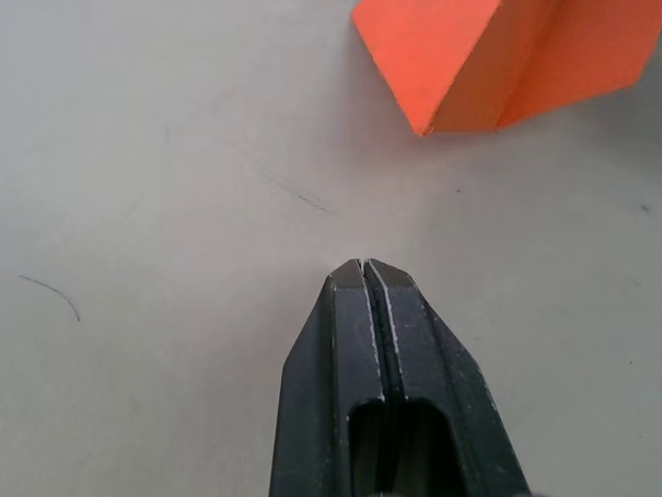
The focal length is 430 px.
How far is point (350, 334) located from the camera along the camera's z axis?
66 mm

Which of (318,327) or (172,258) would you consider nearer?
(318,327)

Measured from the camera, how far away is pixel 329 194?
0.392 feet

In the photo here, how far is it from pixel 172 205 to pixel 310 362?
67 millimetres

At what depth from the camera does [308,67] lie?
139 millimetres

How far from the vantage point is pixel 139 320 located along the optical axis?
0.320ft

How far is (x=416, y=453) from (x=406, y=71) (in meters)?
0.094

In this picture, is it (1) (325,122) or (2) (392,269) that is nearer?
(2) (392,269)

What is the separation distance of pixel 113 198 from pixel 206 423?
0.201 feet

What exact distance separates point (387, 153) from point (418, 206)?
1.9 centimetres

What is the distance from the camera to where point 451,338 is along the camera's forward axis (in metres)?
0.069

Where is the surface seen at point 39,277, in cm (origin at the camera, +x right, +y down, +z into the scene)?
(-6.9, 0.7, 10.0)

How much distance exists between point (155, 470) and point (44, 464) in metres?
0.022

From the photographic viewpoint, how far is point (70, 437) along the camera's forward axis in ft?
0.278

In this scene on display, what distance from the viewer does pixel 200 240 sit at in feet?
0.355

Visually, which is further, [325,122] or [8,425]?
[325,122]

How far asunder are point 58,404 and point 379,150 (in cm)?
10.2

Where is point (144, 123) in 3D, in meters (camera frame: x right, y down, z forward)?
(-0.053, -0.036, 0.122)

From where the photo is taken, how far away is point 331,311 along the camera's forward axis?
0.233ft

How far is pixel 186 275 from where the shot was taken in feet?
0.342

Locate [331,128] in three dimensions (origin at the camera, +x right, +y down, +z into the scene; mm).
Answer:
(0, -36, 130)
